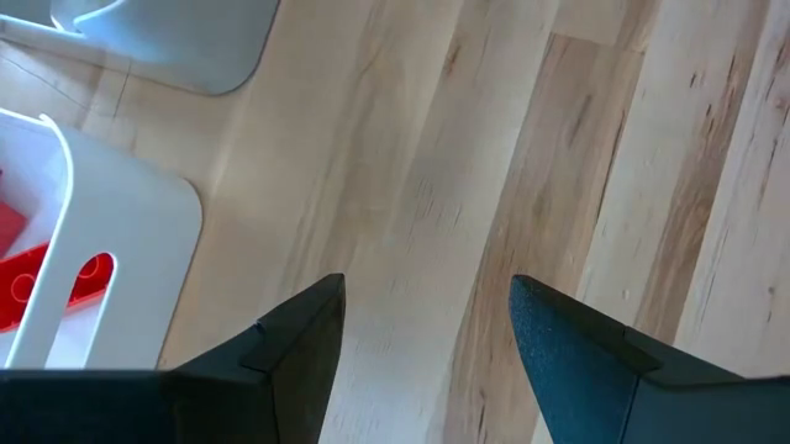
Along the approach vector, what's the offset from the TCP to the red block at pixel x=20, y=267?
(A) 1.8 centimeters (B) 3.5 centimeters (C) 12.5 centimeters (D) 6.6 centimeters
D
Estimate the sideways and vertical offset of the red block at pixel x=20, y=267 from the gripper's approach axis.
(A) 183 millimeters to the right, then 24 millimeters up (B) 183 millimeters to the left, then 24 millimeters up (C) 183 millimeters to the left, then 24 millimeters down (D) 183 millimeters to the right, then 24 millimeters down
C
